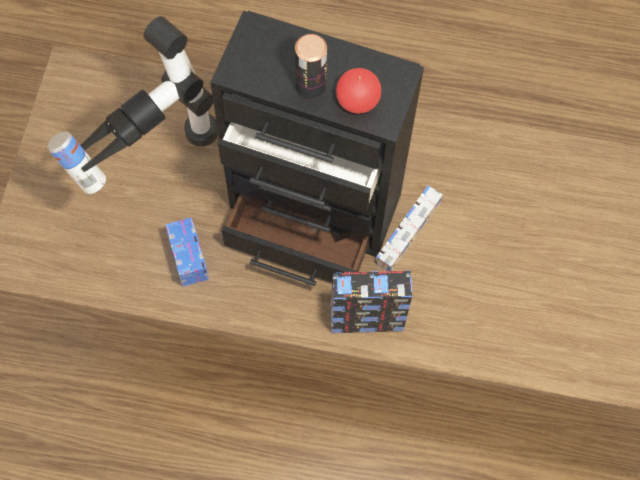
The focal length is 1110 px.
**Question:** I'd like the distance from the camera to the point at (334, 243). Answer in a sentence.
**Answer:** The depth is 2.42m.

**Question:** What's nearer the camera in this picture, the point at (130, 354) or the point at (103, 126)? Answer in a sentence.
**Answer:** The point at (103, 126) is nearer the lens.

**Question:** At what distance from the camera does the box seen at (187, 252) appear? Tell me briefly.
**Answer:** Around 2.36m.

**Question:** Which would the camera see as farther away: the can seen at (75, 162) or the point at (225, 392)? Answer in a sentence.
**Answer:** The point at (225, 392) is further.

**Question:** What distance separates the point at (187, 344) from the camera? Answer in a sentence.
**Answer:** I'd say 3.23m.

**Question:** Give me the range from the camera to the point at (120, 342). Tell me briefly.
**Answer:** Estimated at 3.23m.

**Question:** How far off is the point at (366, 335) from whoever took this picture? Answer in a sentence.
**Answer:** It's roughly 2.36m from the lens.

